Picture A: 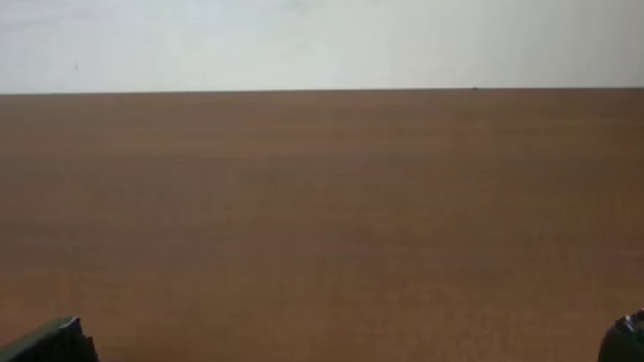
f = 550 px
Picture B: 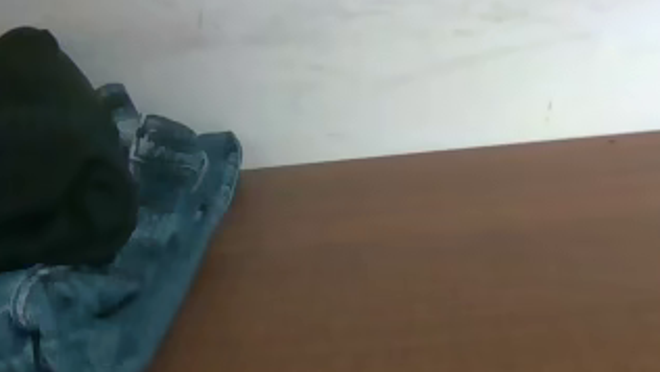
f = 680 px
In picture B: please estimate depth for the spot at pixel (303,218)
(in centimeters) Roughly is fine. 54
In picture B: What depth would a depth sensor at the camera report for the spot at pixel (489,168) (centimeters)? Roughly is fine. 58
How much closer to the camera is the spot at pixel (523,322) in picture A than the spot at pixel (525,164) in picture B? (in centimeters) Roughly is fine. 25
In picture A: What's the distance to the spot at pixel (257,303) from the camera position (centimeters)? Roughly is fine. 35
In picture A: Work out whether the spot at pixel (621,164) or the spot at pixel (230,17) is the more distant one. spot at pixel (230,17)
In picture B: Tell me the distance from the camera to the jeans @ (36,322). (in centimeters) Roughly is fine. 35
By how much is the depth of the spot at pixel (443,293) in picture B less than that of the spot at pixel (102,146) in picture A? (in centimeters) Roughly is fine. 12
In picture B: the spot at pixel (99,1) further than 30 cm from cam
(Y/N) Y.
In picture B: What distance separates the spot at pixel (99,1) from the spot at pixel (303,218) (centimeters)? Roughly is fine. 25
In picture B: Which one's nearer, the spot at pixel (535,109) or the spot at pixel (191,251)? spot at pixel (191,251)
